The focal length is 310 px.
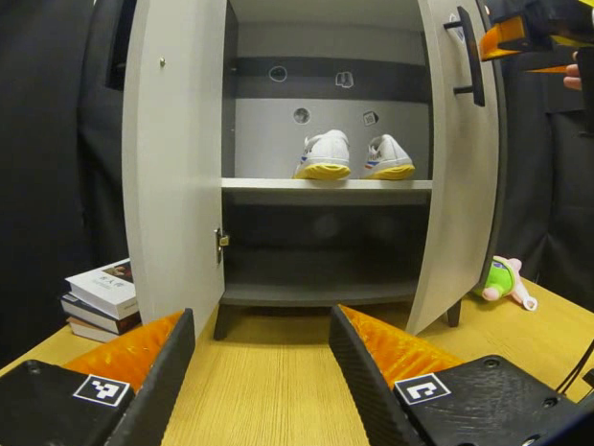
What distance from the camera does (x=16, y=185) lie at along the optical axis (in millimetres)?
558

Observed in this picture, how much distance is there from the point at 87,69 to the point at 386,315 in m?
1.191

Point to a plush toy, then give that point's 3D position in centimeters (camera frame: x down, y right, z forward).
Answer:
(504,280), at (17.5, 49.5, 60.1)

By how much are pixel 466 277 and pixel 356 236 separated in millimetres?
348

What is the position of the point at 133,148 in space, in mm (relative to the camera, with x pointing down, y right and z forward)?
(-63, -127, 208)

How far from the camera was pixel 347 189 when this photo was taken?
47.2cm

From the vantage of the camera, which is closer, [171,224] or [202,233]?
[171,224]

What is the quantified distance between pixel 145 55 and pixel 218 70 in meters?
0.270

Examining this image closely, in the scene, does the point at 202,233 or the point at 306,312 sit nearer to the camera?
the point at 202,233

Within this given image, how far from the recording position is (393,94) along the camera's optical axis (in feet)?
2.323

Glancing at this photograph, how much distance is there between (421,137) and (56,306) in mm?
1217

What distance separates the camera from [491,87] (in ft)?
1.265

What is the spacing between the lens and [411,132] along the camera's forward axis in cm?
74.6

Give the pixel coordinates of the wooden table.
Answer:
(262, 416)

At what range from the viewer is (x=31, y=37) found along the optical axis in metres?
0.467

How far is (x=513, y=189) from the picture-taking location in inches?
33.98

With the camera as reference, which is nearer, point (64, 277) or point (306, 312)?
point (306, 312)

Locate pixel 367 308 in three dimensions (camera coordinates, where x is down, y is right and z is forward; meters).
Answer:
(0.216, 0.156, 0.642)

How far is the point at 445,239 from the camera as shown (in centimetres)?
32.0
